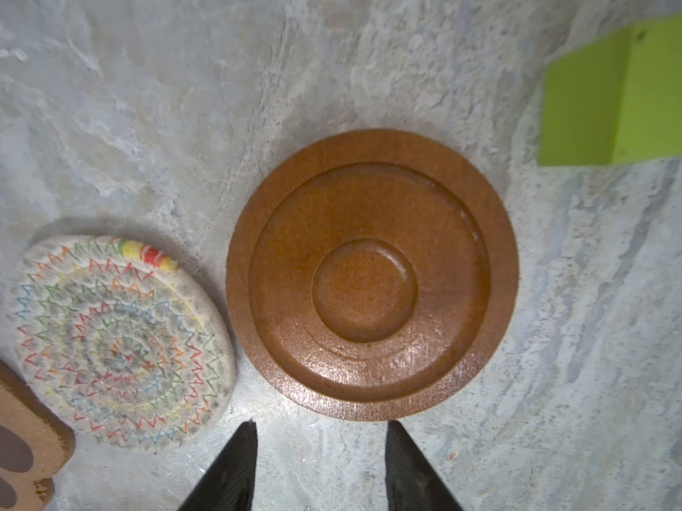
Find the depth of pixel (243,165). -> Around 11.2 cm.
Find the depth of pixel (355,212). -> Around 10.9 cm.
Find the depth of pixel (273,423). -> Around 14.3 cm.
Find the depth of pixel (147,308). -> Around 12.0 cm.
